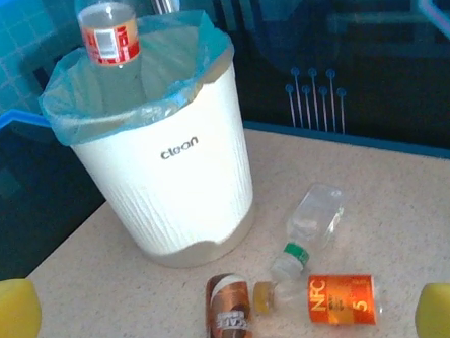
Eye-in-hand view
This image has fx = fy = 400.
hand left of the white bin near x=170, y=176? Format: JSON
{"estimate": false}
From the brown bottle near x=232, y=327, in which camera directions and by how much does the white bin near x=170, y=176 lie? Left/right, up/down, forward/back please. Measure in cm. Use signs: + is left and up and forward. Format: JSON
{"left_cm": 7.7, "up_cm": 18.0, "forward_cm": 2.7}
